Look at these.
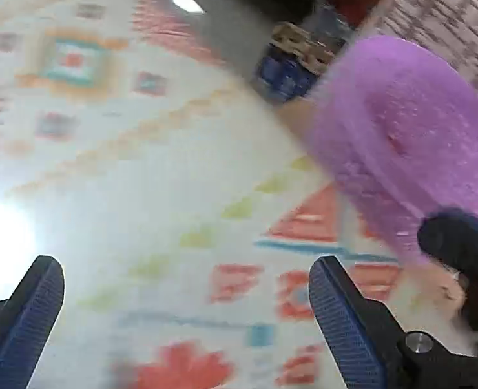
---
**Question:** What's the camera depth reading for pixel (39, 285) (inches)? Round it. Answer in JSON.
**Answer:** {"result_in": 4}

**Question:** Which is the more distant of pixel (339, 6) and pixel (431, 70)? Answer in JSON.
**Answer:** {"result": "pixel (339, 6)"}

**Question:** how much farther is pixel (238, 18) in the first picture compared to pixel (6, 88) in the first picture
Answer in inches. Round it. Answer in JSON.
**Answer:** {"result_in": 51}

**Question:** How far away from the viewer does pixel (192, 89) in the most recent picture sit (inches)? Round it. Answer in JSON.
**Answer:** {"result_in": 10}

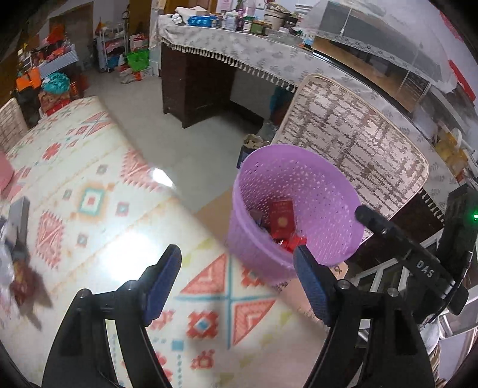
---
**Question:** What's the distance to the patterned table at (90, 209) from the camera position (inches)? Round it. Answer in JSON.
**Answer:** {"result_in": 7}

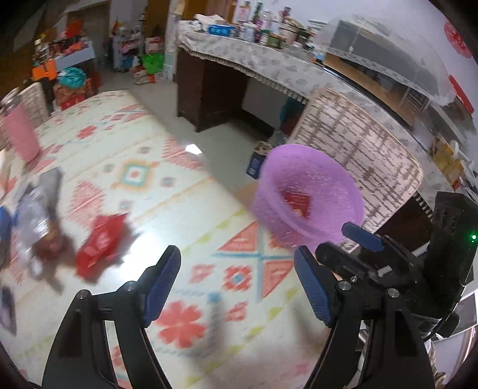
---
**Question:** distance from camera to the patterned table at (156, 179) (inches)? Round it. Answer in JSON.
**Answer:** {"result_in": 10}

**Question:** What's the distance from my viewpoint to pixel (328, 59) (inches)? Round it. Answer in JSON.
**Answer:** {"result_in": 23}

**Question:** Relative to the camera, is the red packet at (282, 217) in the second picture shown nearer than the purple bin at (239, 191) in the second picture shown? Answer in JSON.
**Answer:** {"result": false}

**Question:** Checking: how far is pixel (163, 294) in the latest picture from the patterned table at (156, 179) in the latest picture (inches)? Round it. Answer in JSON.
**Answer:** {"result_in": 8}

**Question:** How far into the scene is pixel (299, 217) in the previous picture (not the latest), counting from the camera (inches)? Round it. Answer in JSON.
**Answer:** {"result_in": 16}

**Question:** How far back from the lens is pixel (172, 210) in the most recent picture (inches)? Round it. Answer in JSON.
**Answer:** {"result_in": 9}

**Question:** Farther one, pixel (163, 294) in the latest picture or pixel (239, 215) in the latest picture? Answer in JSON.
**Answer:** {"result": "pixel (239, 215) in the latest picture"}

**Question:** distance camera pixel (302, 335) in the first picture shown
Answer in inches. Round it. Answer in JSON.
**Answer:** {"result_in": 8}

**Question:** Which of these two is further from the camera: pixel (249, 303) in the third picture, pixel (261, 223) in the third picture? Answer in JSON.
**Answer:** {"result": "pixel (261, 223) in the third picture"}

